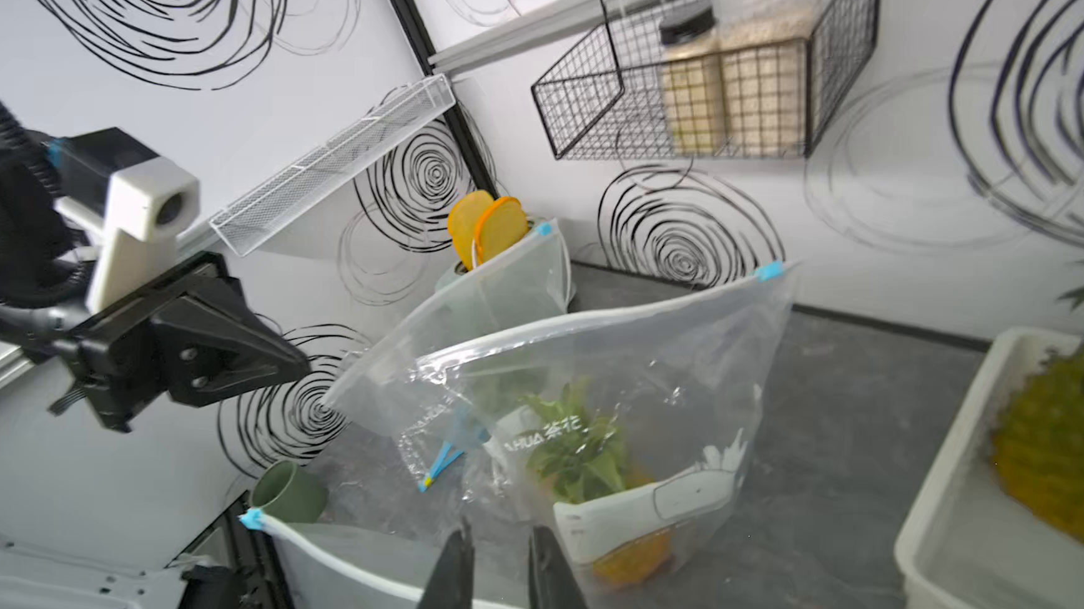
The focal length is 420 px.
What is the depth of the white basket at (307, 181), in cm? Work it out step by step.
True size ≈ 44.3 cm
Opposite edges: (223, 239), (449, 87)
Apparent size = √((449 − 223)² + (239 − 87)²) = 272 px
Depth = focal length × true size / apparent size = 420 × 44.3 / 272 = 68.4 cm
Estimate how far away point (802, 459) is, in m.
0.440
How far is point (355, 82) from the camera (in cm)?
75.5
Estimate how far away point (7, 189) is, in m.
0.218
